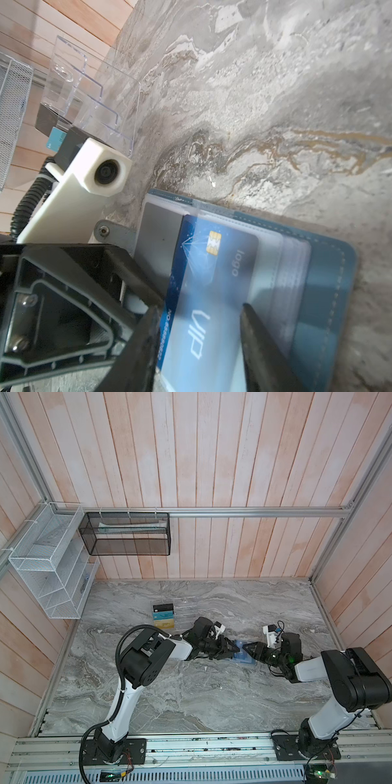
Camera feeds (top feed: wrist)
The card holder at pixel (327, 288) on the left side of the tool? no
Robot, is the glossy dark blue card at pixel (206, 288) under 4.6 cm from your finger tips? yes
